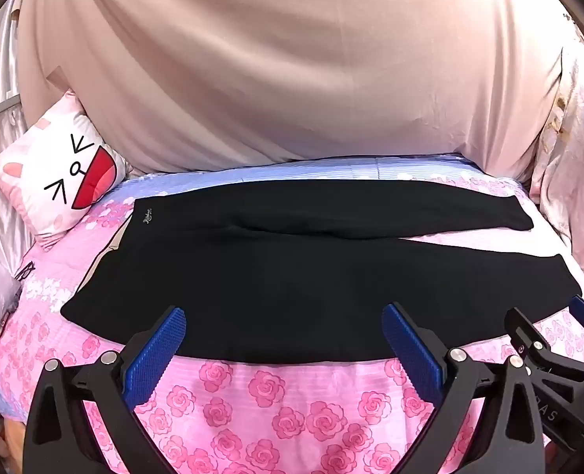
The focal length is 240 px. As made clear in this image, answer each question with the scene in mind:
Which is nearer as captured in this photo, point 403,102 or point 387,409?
point 387,409

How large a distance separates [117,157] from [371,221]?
69.3 cm

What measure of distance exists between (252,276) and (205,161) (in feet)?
1.228

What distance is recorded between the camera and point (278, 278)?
11.09 inches

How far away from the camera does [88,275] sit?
1.047 feet

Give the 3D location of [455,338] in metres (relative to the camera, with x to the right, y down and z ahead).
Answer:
(0.174, 0.107, 0.193)

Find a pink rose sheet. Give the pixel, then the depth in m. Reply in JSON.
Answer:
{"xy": [283, 411], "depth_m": 0.171}

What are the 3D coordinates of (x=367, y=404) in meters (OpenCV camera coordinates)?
(0.069, 0.148, 0.167)

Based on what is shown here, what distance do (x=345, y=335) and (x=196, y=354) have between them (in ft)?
0.508

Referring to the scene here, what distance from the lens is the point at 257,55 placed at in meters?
0.298

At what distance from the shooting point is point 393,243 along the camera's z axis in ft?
1.028

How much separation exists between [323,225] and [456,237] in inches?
8.37

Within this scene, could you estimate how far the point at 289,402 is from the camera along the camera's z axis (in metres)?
0.177

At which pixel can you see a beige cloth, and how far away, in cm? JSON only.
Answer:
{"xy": [283, 78], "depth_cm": 32.9}

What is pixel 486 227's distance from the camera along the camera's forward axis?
0.309 metres

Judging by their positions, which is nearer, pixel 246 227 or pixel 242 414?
pixel 242 414

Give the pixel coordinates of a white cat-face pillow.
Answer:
(60,180)

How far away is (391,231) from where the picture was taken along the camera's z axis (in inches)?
13.01

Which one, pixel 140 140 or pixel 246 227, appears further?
pixel 140 140

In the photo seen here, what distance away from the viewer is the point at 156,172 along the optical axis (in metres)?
0.601
